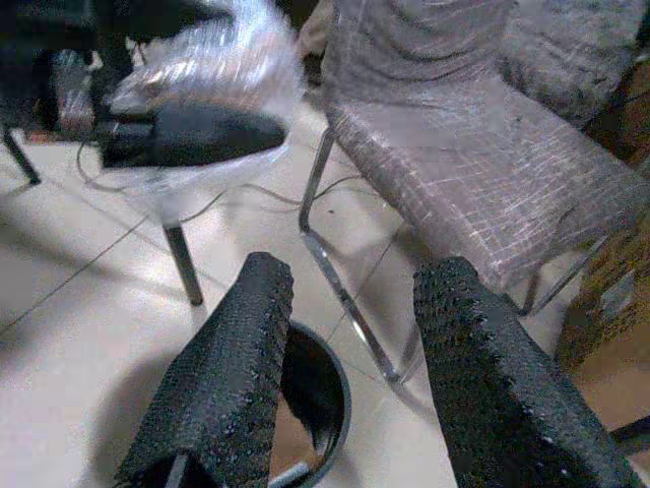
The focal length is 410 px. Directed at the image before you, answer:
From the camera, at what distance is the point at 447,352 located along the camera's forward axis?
83 millimetres

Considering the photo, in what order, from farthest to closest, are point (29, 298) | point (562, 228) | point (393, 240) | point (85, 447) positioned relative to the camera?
point (393, 240), point (29, 298), point (85, 447), point (562, 228)

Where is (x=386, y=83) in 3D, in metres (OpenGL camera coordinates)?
(0.113, 0.283, -0.755)

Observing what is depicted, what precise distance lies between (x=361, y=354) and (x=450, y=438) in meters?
0.83

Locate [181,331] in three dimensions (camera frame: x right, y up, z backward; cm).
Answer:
(-30.1, -19.6, -87.0)

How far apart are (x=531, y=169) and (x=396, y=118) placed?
0.768 feet

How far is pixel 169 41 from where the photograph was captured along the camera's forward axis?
187 millimetres

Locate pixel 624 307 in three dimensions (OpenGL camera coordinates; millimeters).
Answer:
(552, -127, -760)

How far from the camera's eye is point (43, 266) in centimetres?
93.4

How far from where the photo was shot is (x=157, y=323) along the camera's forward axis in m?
0.88

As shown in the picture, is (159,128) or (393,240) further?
(393,240)

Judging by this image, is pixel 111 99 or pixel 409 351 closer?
pixel 111 99

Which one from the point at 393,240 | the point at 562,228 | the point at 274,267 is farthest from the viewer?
the point at 393,240

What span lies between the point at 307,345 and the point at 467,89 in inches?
22.64

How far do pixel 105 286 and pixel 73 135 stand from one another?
876mm

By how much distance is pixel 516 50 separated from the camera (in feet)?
3.07

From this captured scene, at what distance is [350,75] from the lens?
0.72 meters

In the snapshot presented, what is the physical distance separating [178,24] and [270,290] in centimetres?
16.5

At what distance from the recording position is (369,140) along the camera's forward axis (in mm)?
677

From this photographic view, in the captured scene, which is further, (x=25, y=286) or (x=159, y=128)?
(x=25, y=286)

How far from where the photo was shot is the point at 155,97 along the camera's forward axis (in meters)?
0.16

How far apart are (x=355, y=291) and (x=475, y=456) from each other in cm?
91.7

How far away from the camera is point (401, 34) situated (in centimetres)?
71.6
